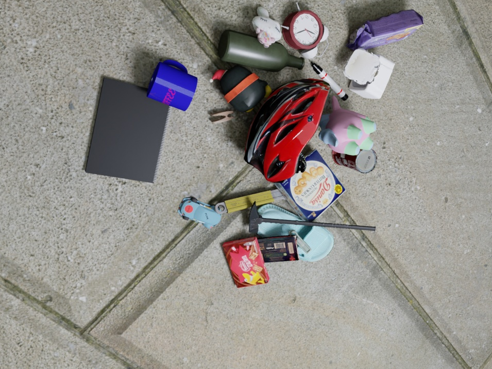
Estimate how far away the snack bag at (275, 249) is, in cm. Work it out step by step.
Edges: (259, 249), (296, 245)
Physical span ≈ 9.8 cm
Span in pixels = √((296 - 259)² + (249 - 245)²) = 37 px
Focal length ≈ 470 px
Distance = focal length · physical span / span in pixels = 470 · 9.8 / 37 = 124.5 cm
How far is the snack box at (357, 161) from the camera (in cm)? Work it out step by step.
Edges: (333, 160), (377, 159)
Physical span ≈ 11.8 cm
Span in pixels = √((377 - 333)² + (160 - 159)²) = 44 px
Distance = focal length · physical span / span in pixels = 470 · 11.8 / 44 = 126.0 cm
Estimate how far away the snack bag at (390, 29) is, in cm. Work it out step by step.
Edges: (348, 43), (423, 20)
Physical span ≈ 20.9 cm
Span in pixels = √((423 - 348)² + (43 - 20)²) = 78 px
Distance = focal length · physical span / span in pixels = 470 · 20.9 / 78 = 125.9 cm
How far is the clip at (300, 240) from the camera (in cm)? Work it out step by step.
Edges: (289, 230), (309, 252)
Physical span ≈ 7.6 cm
Span in pixels = √((309 - 289)² + (252 - 230)²) = 30 px
Distance = focal length · physical span / span in pixels = 470 · 7.6 / 30 = 119.1 cm
